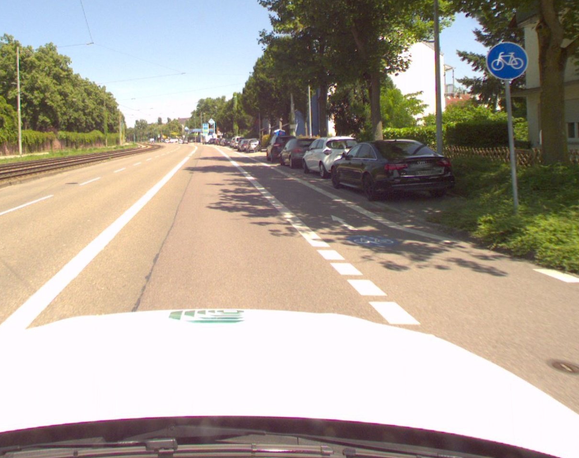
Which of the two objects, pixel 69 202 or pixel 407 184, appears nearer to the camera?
pixel 407 184

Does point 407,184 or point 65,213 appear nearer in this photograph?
point 65,213

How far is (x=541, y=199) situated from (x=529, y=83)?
16999 mm

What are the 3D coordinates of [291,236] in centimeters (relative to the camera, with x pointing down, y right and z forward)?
(10, -1, 765)

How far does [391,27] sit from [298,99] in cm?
2845

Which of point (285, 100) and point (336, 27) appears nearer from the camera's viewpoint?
point (336, 27)

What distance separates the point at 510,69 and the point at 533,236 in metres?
2.64

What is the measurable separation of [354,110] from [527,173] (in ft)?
72.1

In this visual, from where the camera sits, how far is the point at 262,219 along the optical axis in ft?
30.1

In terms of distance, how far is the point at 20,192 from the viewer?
1389cm

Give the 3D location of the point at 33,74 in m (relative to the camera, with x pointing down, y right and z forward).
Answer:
(-19.92, -34.59, 55.26)

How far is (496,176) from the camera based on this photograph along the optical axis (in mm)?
11842

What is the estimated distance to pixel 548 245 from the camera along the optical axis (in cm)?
664

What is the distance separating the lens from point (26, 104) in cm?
5704

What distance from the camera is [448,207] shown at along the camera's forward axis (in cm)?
961

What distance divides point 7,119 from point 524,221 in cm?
4785

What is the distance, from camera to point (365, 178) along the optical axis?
492 inches

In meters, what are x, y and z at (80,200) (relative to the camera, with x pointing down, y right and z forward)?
(-0.65, -5.49, 11.49)

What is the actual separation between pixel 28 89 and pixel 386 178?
202 feet

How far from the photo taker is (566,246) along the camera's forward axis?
6.43 m

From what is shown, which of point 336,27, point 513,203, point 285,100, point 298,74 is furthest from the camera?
point 285,100

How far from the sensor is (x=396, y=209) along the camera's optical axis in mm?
10928

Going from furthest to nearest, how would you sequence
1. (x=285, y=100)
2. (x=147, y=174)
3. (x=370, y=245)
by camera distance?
1. (x=285, y=100)
2. (x=147, y=174)
3. (x=370, y=245)
